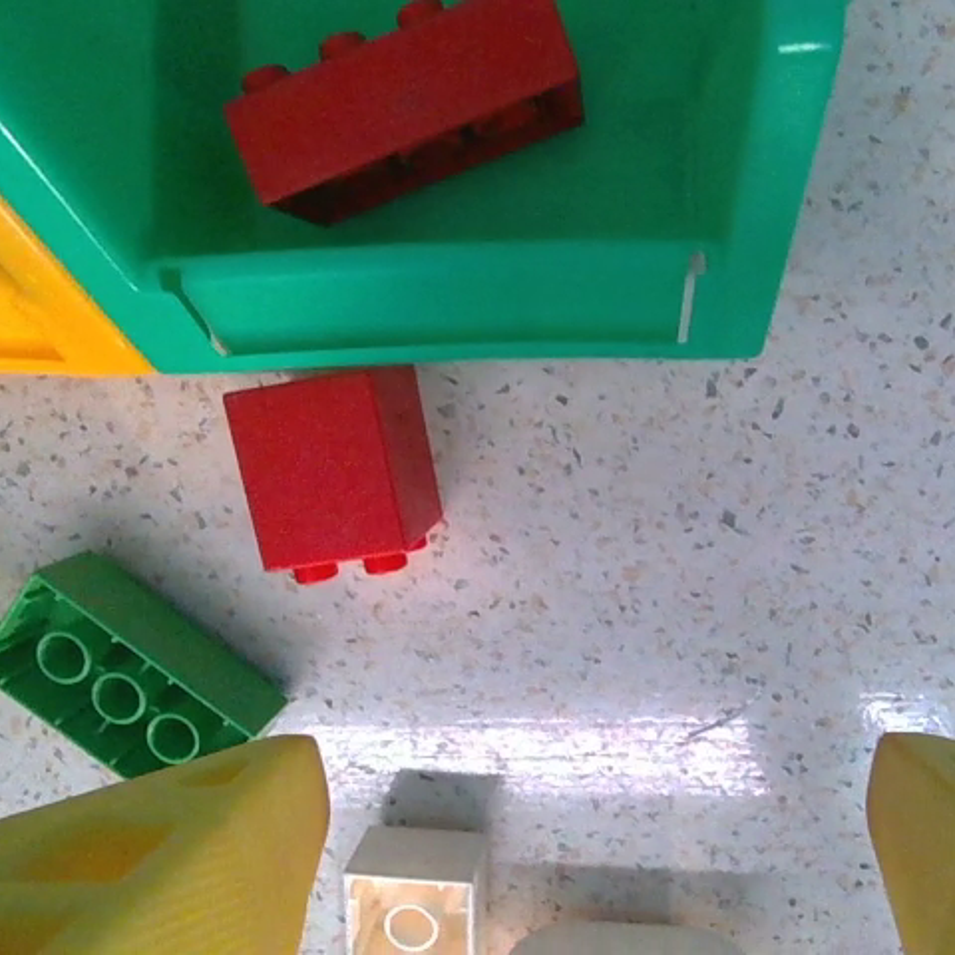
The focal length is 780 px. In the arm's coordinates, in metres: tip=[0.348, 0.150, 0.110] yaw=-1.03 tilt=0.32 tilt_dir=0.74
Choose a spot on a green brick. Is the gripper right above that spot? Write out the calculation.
Green brick: pixel (88, 651)
Where the gripper would land: (619, 567)
Offset right in the image ≈ -0.124 m
Offset up in the image ≈ -0.016 m
Image right, in the arm's axes = (cos(yaw), sin(yaw)) = (cos(-1.03), sin(-1.03)) = (0.515, -0.857)
Image up, in the arm's axes = (-sin(yaw), cos(yaw)) = (0.857, 0.515)
Move = offset right * image right + offset up * image up = -0.124 * (0.515, -0.857) + (-0.016) * (0.857, 0.515) = (-0.078, 0.098) m
Target = tip + move = (0.348, 0.150) + (-0.078, 0.098) = (0.270, 0.248) m
Length of the move = sqrt((-0.078)^2 + 0.098^2) = 0.125 m
Lined up (within 0.02 m)? 0.125 >= 0.02, so no
